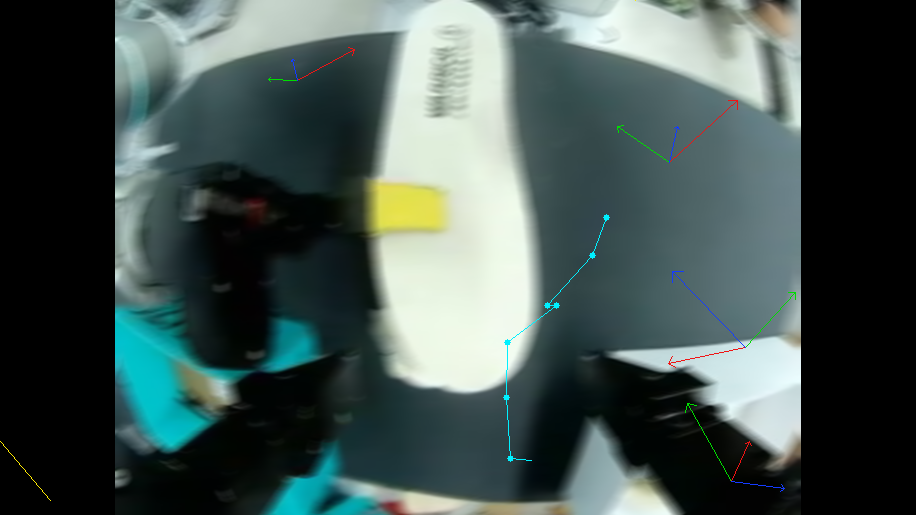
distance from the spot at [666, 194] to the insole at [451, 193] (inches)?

The 3D distance between the spot at [666, 194] and the insole at [451, 193] comes to 11.3 inches.

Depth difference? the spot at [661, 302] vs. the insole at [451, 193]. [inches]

In this image, the spot at [661, 302] is behind the insole at [451, 193] by roughly 6.7 inches.

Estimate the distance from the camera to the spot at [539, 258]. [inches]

The spot at [539, 258] sits 13.1 inches from the camera.

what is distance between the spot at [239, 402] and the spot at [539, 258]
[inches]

A straight line from the spot at [239, 402] to the spot at [539, 258] would be 12.2 inches long.

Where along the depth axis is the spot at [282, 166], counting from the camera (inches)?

From where the picture was taken, the spot at [282, 166] is about 13.2 inches away.

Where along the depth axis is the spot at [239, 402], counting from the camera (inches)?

The range from the camera to the spot at [239, 402] is 2.6 inches.

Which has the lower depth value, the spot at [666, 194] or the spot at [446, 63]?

Of the spot at [666, 194] and the spot at [446, 63], the one in front from the camera's view is the spot at [446, 63].

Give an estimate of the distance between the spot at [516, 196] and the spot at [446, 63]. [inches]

The straight-line distance between the spot at [516, 196] and the spot at [446, 63] is 3.6 inches.

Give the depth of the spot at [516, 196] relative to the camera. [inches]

The distance between the lens and the spot at [516, 196] is 6.4 inches.

